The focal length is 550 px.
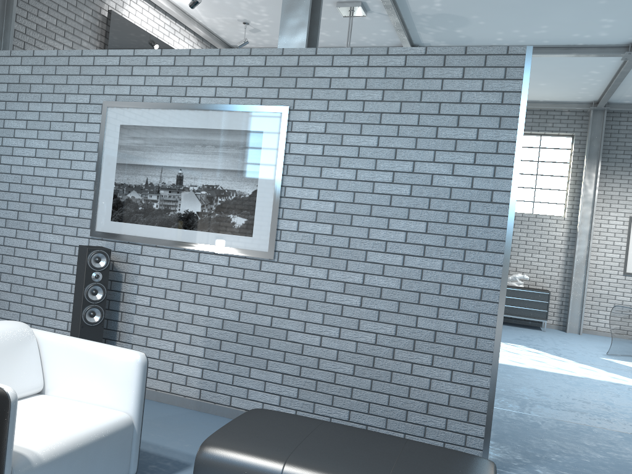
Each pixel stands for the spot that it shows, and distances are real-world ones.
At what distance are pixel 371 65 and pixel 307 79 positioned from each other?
431mm

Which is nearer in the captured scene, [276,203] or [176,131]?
[276,203]

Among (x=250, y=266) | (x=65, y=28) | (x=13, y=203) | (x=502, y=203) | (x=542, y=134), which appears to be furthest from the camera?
(x=542, y=134)

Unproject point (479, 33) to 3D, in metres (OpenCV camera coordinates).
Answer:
(2.06, -2.57, 6.89)

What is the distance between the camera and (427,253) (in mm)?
3300

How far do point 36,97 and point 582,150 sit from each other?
28.8 ft

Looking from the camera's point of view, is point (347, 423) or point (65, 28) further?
point (65, 28)

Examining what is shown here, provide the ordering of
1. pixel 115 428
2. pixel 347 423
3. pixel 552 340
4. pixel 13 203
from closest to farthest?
pixel 115 428 < pixel 347 423 < pixel 13 203 < pixel 552 340

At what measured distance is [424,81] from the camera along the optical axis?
3.33 metres

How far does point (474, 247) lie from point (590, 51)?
5113mm

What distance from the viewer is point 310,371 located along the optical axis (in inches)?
139

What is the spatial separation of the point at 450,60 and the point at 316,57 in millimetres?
854

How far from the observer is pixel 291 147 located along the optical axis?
359 centimetres

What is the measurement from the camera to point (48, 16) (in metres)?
5.41

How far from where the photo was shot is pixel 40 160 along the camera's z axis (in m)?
4.26

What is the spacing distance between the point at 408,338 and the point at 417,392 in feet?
1.06

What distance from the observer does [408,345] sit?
10.9ft

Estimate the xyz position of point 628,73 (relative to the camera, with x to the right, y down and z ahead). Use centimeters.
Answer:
(445, -233, 779)

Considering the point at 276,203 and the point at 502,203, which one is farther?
the point at 276,203

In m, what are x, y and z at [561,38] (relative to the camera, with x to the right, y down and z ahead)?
(3.05, -2.46, 6.80)

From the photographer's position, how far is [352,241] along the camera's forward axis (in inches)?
136

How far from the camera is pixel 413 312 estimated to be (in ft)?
10.9

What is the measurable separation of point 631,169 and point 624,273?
180cm
